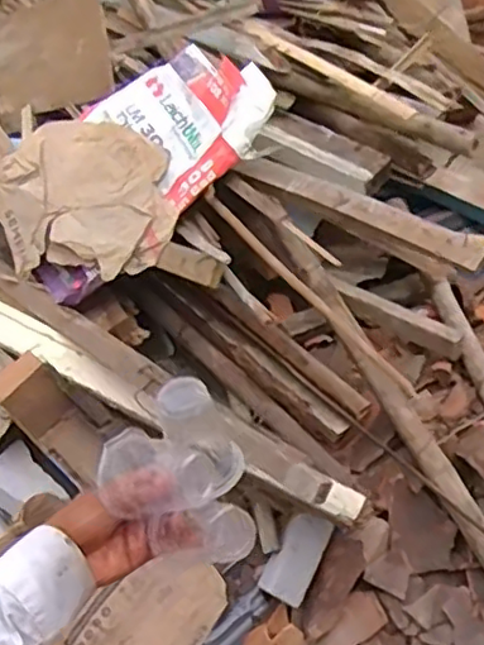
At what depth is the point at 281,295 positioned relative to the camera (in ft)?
6.46

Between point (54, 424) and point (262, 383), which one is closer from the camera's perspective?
point (54, 424)

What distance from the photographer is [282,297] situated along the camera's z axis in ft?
6.49

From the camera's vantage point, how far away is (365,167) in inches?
67.63

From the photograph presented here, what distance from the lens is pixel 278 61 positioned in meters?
1.81

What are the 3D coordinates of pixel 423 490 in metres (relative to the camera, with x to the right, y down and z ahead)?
(0.383, 0.354, 1.546)

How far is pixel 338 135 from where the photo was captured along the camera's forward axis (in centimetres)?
179.0

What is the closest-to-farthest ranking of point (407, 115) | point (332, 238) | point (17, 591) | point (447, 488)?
1. point (17, 591)
2. point (447, 488)
3. point (407, 115)
4. point (332, 238)

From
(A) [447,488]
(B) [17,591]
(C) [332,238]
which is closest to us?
(B) [17,591]

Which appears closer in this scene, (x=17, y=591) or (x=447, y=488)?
(x=17, y=591)

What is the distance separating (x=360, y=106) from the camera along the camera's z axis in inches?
68.84

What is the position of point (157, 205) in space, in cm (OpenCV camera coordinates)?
(-17.8, -24.5, 152.4)

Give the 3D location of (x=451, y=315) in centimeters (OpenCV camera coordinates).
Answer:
(51.3, -1.7, 180.5)

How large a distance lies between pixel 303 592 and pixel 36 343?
0.75 meters

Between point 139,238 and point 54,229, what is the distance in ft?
0.69

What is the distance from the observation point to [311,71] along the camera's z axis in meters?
1.80

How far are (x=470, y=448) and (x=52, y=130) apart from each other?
3.905 ft

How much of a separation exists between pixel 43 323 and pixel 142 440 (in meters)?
1.00

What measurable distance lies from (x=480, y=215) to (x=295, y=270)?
0.64 metres

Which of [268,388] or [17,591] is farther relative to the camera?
[268,388]

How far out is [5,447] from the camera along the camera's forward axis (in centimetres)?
160.0

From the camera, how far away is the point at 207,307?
5.590 feet

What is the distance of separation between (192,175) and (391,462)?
738mm
